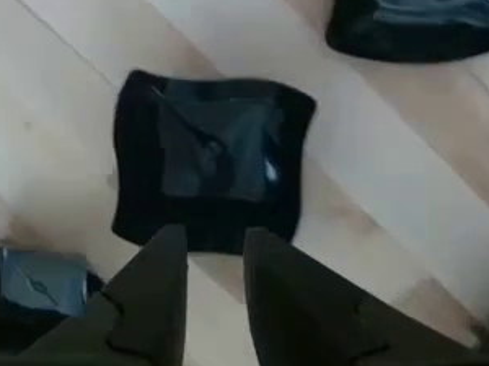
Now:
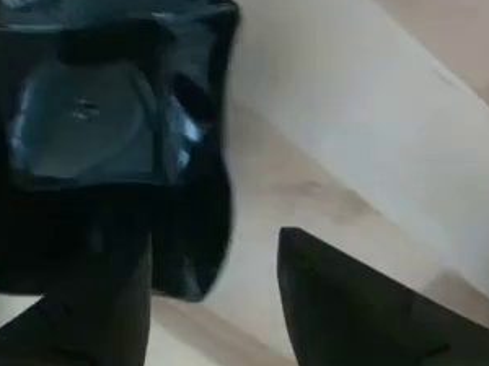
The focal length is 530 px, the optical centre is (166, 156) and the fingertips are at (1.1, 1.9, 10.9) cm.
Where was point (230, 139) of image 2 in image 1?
[303, 176]
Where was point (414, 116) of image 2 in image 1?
[410, 173]
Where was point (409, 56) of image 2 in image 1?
[408, 138]
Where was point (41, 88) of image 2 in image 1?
[189, 136]
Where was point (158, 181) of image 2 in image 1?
[252, 198]
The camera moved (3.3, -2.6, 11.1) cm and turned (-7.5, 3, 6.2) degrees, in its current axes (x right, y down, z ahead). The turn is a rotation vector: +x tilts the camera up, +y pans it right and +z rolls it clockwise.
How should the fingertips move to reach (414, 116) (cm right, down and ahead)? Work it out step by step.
Match in image 1: (410, 173)
Lens distortion: small
Without the rotation = (410, 173) rotated by (7.5, -3, -6.2) degrees = (376, 79)
Shift in x = 376 − 414 = -38 px
Pixels from centre = 376 − 166 = 210 px
Depth = (focal length × move right − pixels from centre × move ahead) / shift = (530 × 3.3 − 210 × 11.1) / (-38) = (1749 − 2331) / (-38) = -582 / (-38) = 15.3 cm
Right of the camera = (x − centre x) × depth / focal length = (414 − 166) × 15.3 / 530 = 7.2 cm
Down from the camera = (y − centre y) × depth / focal length = (116 − 156) × 15.3 / 530 = -1.2 cm
From the fingertips = (right, down, depth) − fingertips = (7.2, -1.2, 15.3) − (1.1, 1.9, 10.9) = (6.1, -3.1, 4.4) cm
Would the fingertips close on that exact spot? no
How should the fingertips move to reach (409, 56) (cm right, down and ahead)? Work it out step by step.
Match in image 1: (408, 138)
Lens distortion: small
Without the rotation = (408, 138) rotated by (7.5, -3, -6.2) degrees = (372, 45)
Shift in x = 372 − 409 = -37 px
Pixels from centre = 372 − 166 = 206 px
Depth = (focal length × move right − pixels from centre × move ahead) / shift = (530 × 3.3 − 206 × 11.1) / (-37) = (1749 − 2286.6) / (-37) = -537.6 / (-37) = 14.5 cm
Right of the camera = (x − centre x) × depth / focal length = (409 − 166) × 14.5 / 530 = 6.6 cm
Down from the camera = (y − centre y) × depth / focal length = (56 − 156) × 14.5 / 530 = -2.7 cm
From the fingertips = (right, down, depth) − fingertips = (6.6, -2.7, 14.5) − (1.1, 1.9, 10.9) = (5.5, -4.6, 3.6) cm
Would the fingertips close on that exact spot? no
